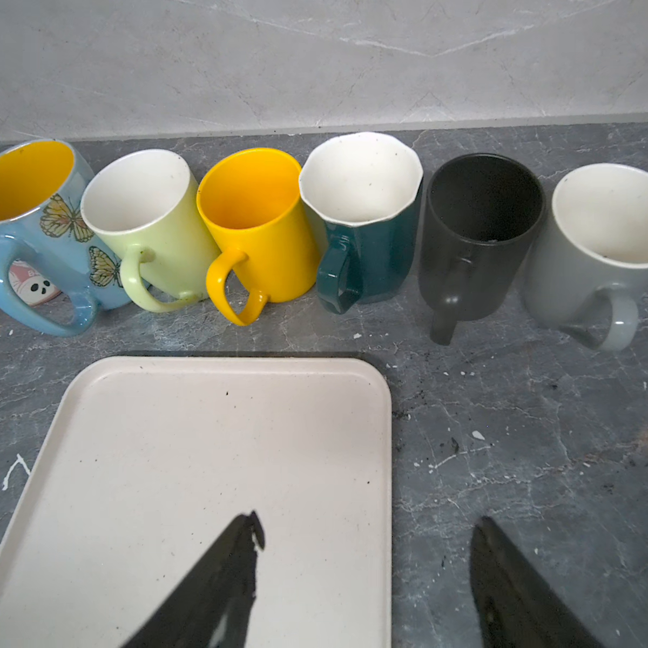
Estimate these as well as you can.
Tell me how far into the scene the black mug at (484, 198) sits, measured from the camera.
About 0.291 m
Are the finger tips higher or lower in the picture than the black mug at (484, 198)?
Lower
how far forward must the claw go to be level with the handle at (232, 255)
About 0.193 m
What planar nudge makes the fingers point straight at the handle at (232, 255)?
Left 0.090 m, then up 0.012 m
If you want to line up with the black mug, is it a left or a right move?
Right
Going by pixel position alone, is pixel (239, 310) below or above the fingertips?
Above
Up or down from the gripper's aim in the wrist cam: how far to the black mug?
Up 0.041 m
